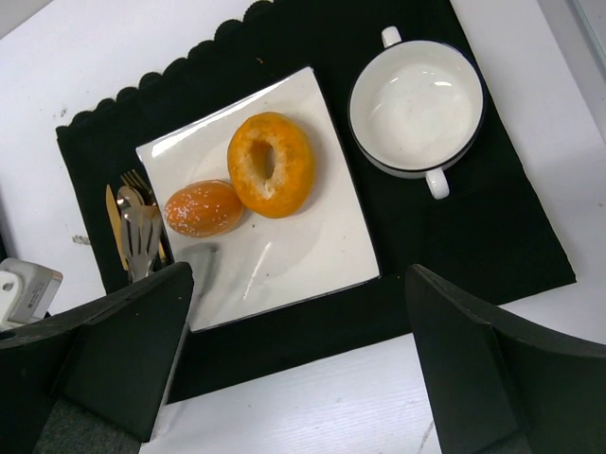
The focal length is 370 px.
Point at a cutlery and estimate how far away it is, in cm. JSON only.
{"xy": [110, 202], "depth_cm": 44.0}
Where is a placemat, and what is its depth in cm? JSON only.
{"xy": [487, 236], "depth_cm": 32.0}
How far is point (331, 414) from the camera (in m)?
0.370
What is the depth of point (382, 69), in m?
0.314
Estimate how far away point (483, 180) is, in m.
0.322
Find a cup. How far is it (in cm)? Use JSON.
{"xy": [418, 104], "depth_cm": 32.8}
